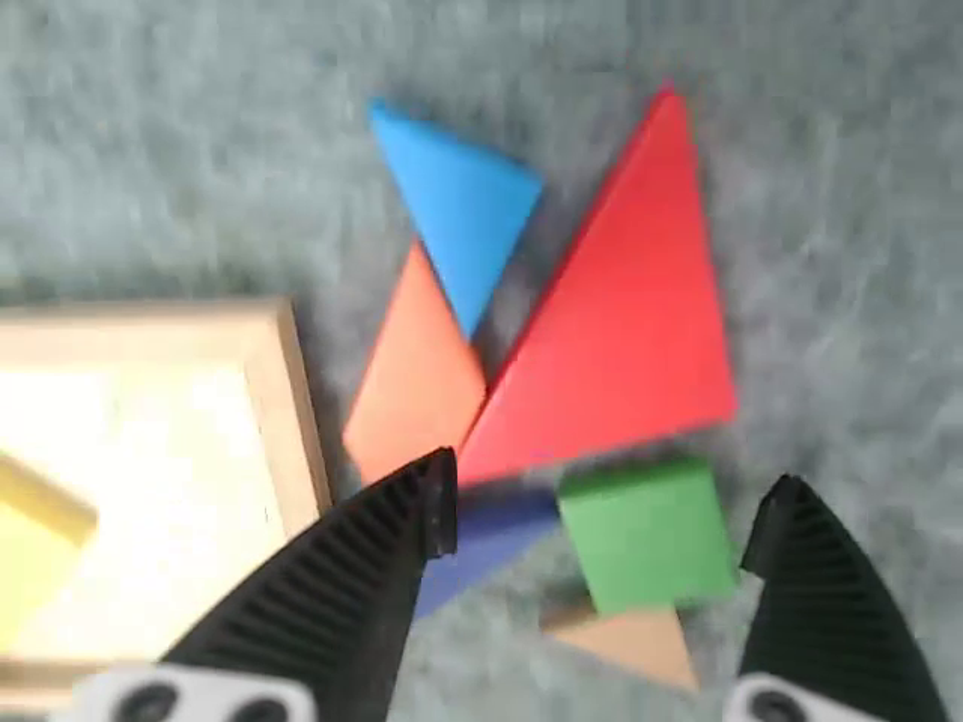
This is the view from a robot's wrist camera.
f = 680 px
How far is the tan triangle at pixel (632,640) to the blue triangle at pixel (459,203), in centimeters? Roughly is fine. roughly 12 centimeters
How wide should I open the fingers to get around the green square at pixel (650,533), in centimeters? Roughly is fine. roughly 4 centimeters
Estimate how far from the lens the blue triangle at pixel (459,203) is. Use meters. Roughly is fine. roughly 0.13 meters
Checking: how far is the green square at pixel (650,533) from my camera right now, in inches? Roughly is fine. roughly 6 inches
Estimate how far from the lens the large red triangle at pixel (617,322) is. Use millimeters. roughly 137 millimeters
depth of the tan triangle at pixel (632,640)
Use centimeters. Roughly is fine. roughly 18 centimeters
